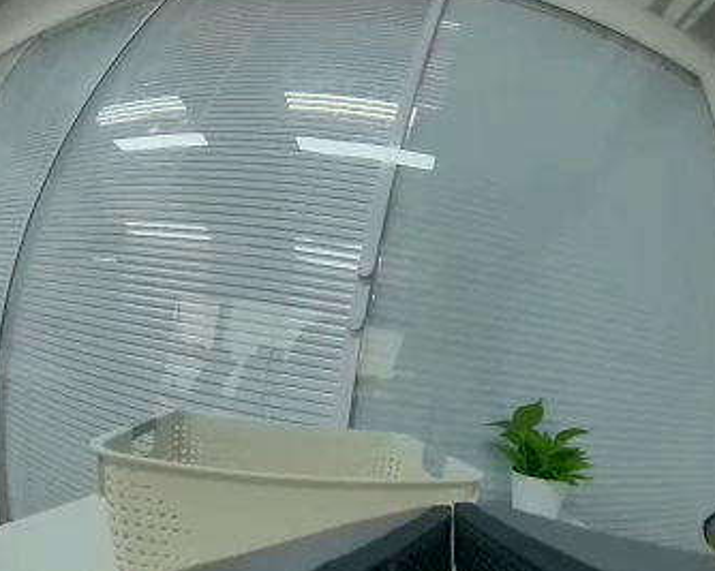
Identify whichever of the point at (249, 486) and the point at (350, 371) lies farther from the camera. -> the point at (350, 371)
Find out if the point at (457, 285) is farther than 1 meter from the camera
True or false? -> false
how far away is the point at (373, 311) from the camera in this shot -> 0.650 meters
For this image, determine the depth of the point at (600, 306). -> 0.596 meters
How far is it from the point at (350, 371) over to the point at (600, 306)? -> 0.575 meters
How far is the point at (651, 433) from where the picture was taken? -> 0.489 meters
What distance is the point at (671, 266) from the camera at? -> 0.604 meters
